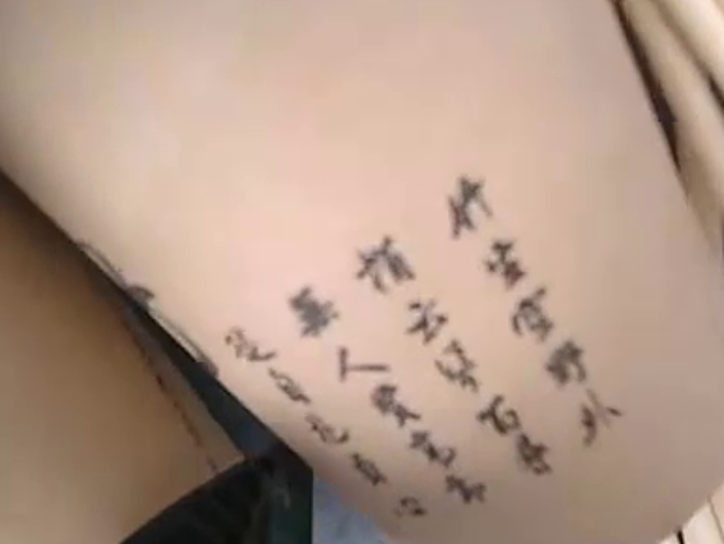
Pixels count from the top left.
Operator: Is the spot at pixel (173, 518) or the spot at pixel (149, 220) the nearer one?
(A) the spot at pixel (149, 220) (B) the spot at pixel (173, 518)
Robot: A
Operator: What is the depth value of the spot at pixel (231, 541)?
(A) 228 mm (B) 105 mm (C) 495 mm (D) 48 mm
Robot: B
Operator: So how far away from us is the brown paper cup @ (323, 164) in this picture?
(A) 435 mm (B) 245 mm (C) 138 mm (D) 78 mm
Robot: D
Operator: At what distance from the camera does the spot at pixel (10, 509) appear?
(A) 177 mm (B) 100 mm
Robot: B
Operator: Report the depth value at the spot at pixel (34, 194).
(A) 258 mm (B) 50 mm (C) 86 mm (D) 149 mm
Robot: C
Operator: depth from camera for the spot at pixel (586, 137)
(A) 167 mm (B) 313 mm (C) 89 mm (D) 589 mm
Robot: C
